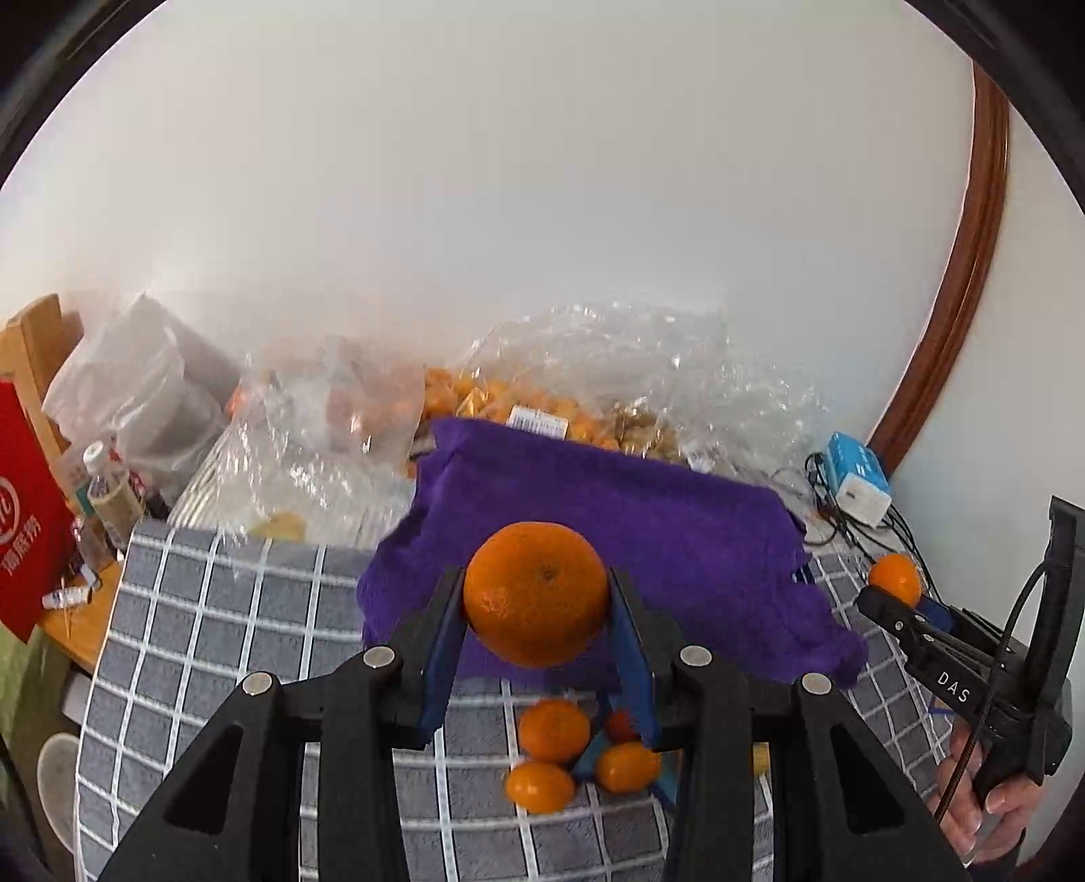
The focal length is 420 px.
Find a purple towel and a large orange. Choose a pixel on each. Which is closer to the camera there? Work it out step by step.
Purple towel: at (710, 549), depth ≈ 35.2 cm
Large orange: at (536, 598), depth ≈ 9.8 cm
Compare the depths: 9.8 < 35.2
Closer to the camera: large orange
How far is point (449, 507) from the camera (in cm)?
29.1
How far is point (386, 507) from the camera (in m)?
0.31
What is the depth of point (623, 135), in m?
0.32
